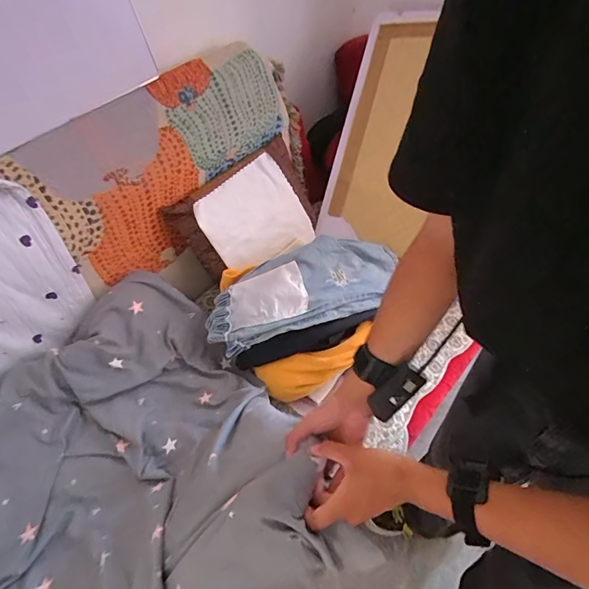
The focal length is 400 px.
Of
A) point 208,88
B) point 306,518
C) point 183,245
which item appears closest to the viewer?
point 306,518

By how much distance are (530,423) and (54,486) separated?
2.704 feet

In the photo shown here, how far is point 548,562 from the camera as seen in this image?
0.313 metres

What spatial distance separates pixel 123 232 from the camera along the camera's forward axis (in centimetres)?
93.5

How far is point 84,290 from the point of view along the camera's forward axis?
90.2 cm

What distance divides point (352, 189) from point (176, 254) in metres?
0.533

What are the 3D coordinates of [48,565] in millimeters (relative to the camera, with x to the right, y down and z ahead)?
(-431, 474, 704)

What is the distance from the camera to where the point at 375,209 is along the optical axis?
1.172 meters

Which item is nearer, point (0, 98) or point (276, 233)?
point (0, 98)

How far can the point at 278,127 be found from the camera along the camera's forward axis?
1.126 meters

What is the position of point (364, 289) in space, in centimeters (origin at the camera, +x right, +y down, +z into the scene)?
(16.0, -1.1, 91.9)

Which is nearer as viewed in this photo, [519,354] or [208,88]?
[519,354]

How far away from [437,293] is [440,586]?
959 millimetres

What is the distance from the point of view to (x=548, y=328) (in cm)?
52.3

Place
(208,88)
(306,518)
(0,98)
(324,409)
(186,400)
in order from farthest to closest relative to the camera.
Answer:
(208,88)
(186,400)
(0,98)
(324,409)
(306,518)

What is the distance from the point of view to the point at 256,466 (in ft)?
1.736

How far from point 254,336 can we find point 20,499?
52.9cm

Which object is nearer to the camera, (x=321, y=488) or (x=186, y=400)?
(x=321, y=488)

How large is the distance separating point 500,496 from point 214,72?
1.040 metres

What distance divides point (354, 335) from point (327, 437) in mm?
385

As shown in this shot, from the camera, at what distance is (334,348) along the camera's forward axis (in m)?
0.873

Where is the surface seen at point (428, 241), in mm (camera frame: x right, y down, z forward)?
(145, -57, 436)

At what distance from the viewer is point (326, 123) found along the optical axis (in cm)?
133.2
